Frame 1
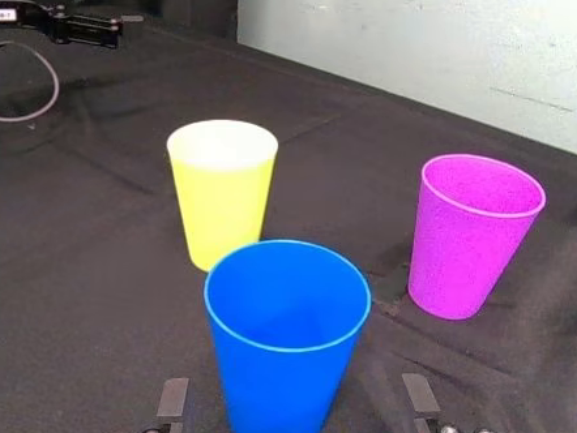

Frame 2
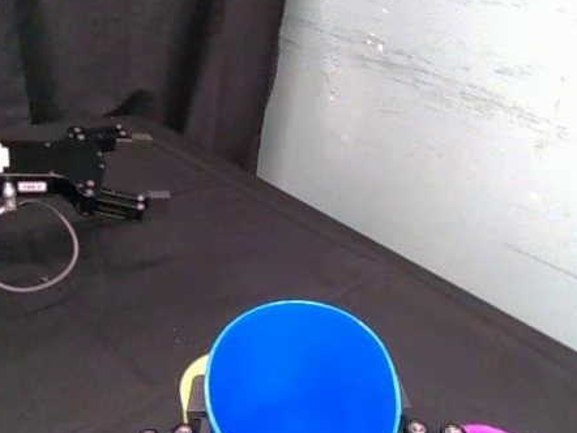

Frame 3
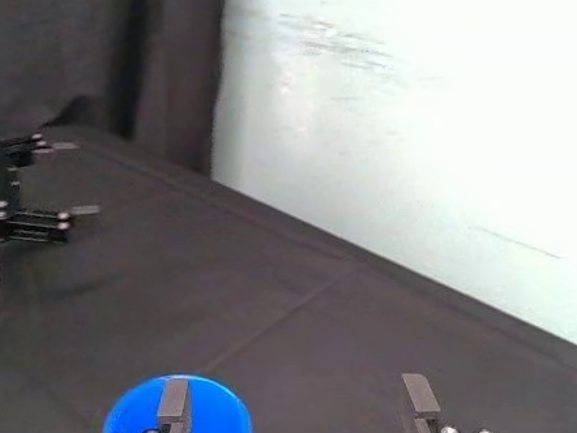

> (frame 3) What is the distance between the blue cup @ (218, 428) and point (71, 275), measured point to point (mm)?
287 millimetres.
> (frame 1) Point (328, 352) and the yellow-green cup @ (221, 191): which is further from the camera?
The yellow-green cup @ (221, 191).
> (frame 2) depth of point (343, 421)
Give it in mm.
181 millimetres.
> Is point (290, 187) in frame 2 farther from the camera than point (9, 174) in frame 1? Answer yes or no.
Yes.
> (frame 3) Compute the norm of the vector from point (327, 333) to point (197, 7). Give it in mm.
612 millimetres.
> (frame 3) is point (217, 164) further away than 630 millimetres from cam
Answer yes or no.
Yes.
